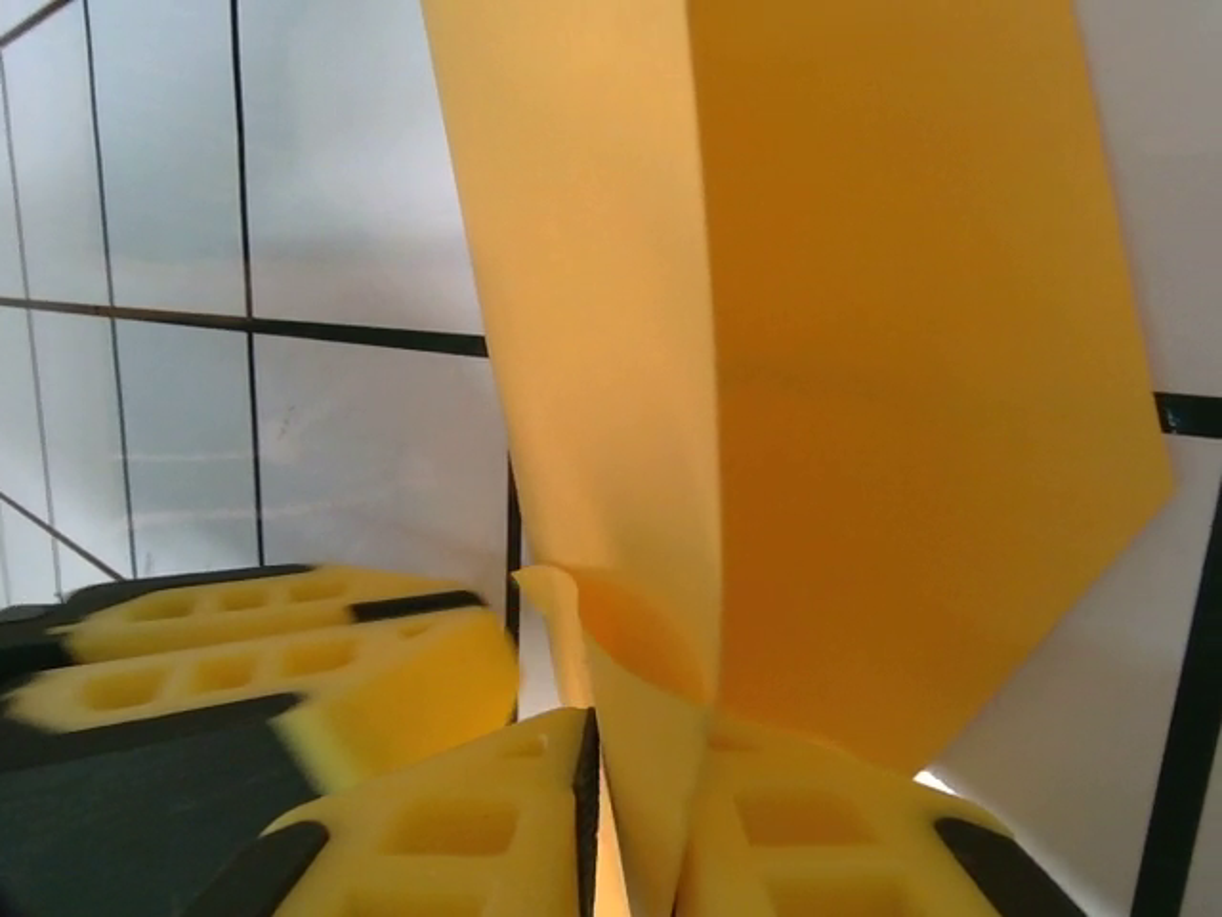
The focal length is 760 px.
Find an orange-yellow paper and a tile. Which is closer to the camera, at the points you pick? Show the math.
Orange-yellow paper: pixel (799, 253), depth ≈ 8.9 cm
Tile: pixel (358, 239), depth ≈ 15.7 cm
Compare the depths: 8.9 < 15.7
Closer to the camera: orange-yellow paper
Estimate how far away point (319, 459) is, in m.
0.179
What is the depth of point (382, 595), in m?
0.125
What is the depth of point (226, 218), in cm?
19.4
